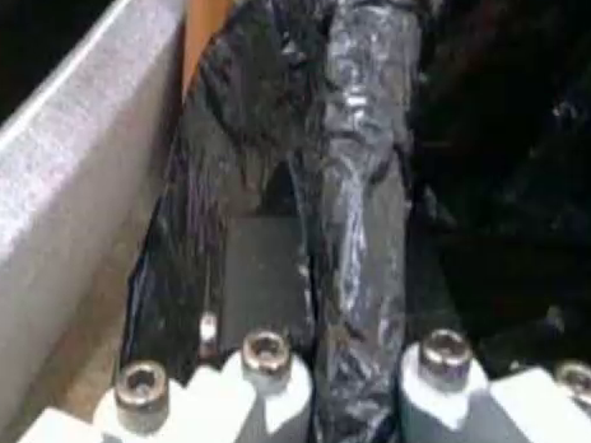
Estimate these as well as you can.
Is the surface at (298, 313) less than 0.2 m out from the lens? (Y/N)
Y
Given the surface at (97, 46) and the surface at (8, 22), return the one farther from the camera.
The surface at (97, 46)
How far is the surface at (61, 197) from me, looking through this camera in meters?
0.383 m
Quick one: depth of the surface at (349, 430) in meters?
0.089 m
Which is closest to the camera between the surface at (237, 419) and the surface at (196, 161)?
The surface at (237, 419)
